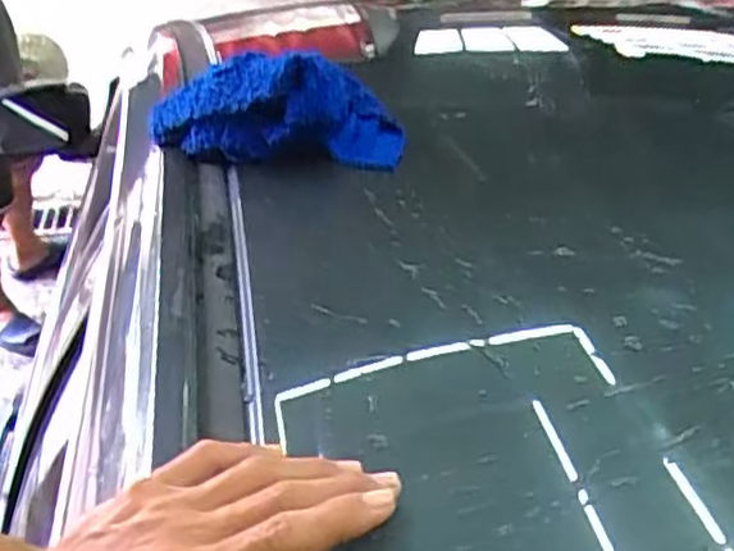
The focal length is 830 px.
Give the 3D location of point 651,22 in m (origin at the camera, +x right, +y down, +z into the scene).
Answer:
(0.560, -0.498, 1.619)

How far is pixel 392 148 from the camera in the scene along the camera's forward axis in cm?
72.7

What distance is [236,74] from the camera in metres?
0.705

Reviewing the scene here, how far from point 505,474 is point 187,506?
15.4 centimetres

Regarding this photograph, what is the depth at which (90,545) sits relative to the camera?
371mm

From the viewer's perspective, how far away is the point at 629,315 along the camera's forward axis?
0.514 metres

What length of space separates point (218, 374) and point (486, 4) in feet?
3.768

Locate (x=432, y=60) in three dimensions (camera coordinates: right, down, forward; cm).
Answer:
(13.5, -44.4, 172.3)

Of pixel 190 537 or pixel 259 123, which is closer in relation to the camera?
pixel 190 537

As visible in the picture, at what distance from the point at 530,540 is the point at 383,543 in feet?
0.227

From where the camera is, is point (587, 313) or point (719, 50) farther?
point (719, 50)

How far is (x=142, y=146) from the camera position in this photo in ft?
2.624

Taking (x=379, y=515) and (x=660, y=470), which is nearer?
(x=379, y=515)

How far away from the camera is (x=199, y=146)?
72.0 cm

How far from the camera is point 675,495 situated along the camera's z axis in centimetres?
39.6

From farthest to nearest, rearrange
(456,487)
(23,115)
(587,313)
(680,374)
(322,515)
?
(23,115)
(587,313)
(680,374)
(456,487)
(322,515)

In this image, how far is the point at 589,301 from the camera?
542 mm

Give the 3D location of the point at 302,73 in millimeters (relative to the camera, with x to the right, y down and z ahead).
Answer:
(-54, -170, 707)

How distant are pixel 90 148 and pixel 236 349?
4.947ft

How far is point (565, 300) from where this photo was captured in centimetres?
54.8

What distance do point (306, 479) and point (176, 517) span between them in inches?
2.30

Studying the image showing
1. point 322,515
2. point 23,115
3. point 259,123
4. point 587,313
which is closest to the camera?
point 322,515

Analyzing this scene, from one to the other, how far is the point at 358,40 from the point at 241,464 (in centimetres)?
164.7
